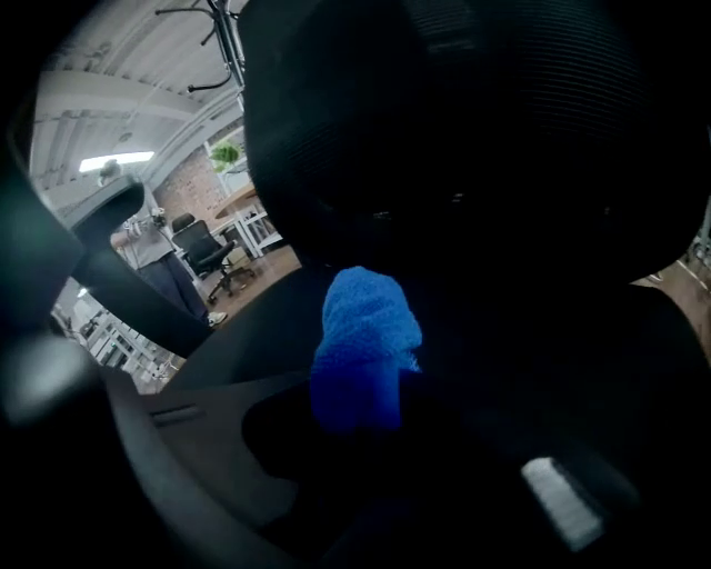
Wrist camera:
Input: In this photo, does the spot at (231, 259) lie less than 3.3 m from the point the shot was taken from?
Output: yes
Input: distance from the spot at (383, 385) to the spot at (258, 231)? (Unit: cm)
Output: about 308.6 cm
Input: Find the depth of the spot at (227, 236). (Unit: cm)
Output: about 209.1 cm
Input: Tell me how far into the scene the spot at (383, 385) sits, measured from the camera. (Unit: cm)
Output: about 6.6 cm
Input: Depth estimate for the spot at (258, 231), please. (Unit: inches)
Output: about 98.7 in
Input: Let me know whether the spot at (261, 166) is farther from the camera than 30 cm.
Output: no
